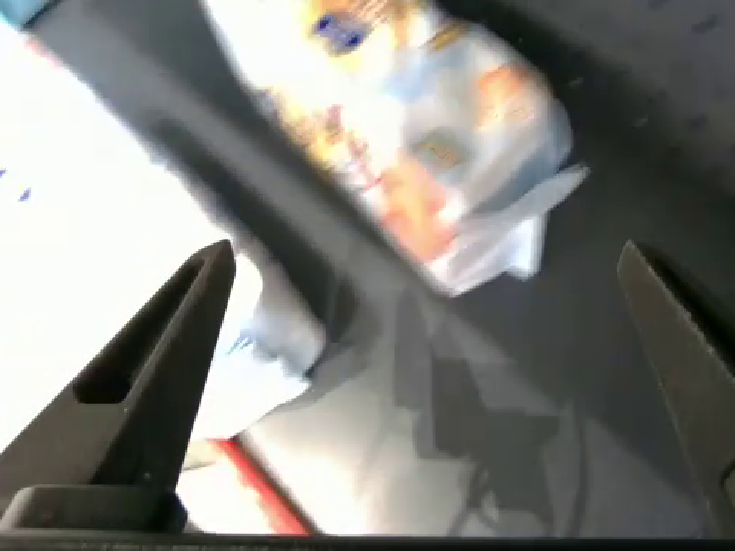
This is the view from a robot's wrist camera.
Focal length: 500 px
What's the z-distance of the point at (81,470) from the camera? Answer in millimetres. 68 millimetres
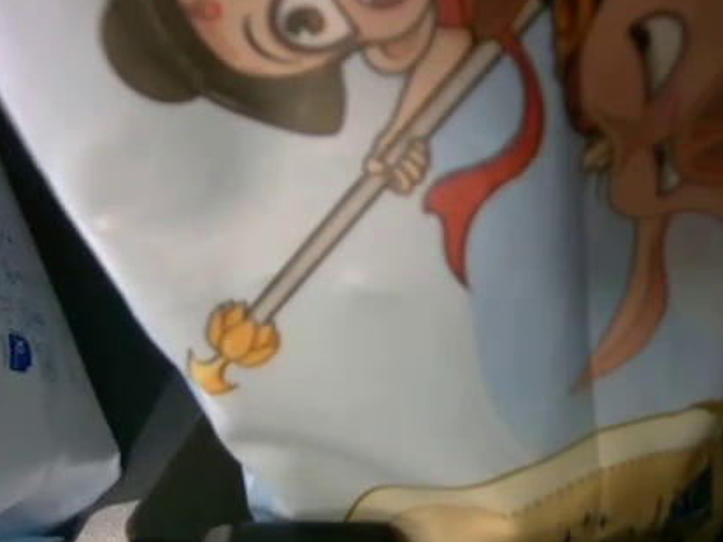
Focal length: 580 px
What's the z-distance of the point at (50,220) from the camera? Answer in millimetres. 225 millimetres
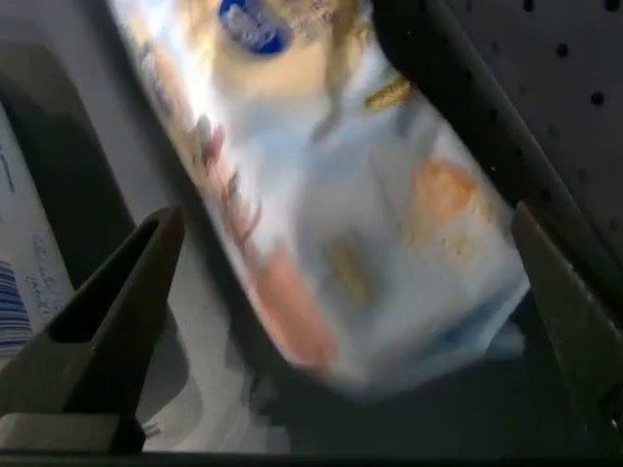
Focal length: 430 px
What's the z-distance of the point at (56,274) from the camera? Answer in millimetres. 160 millimetres
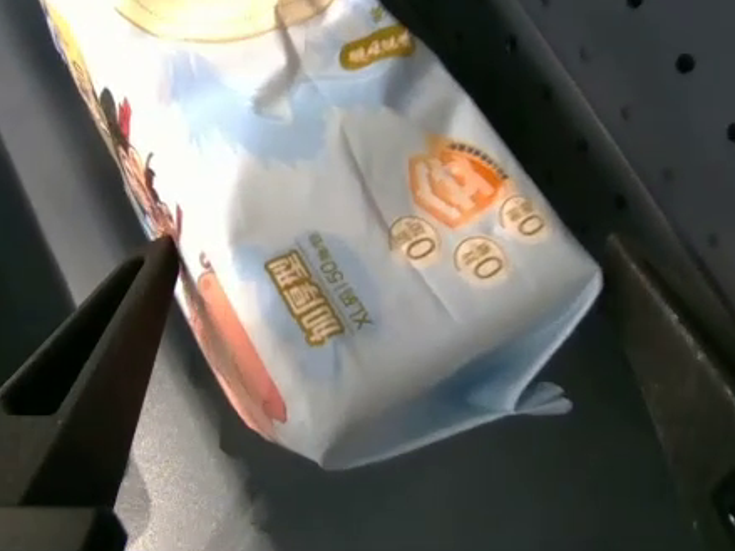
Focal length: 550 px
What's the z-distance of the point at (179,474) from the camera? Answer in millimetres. 182 millimetres
